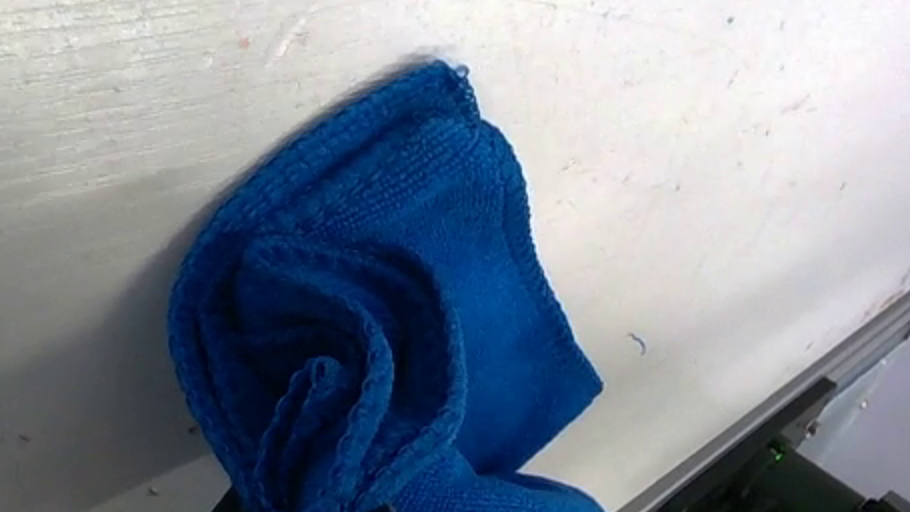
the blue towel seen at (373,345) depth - 0.120 meters
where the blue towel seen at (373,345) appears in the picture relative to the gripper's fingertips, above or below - Above
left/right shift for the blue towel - Right 0.011 meters
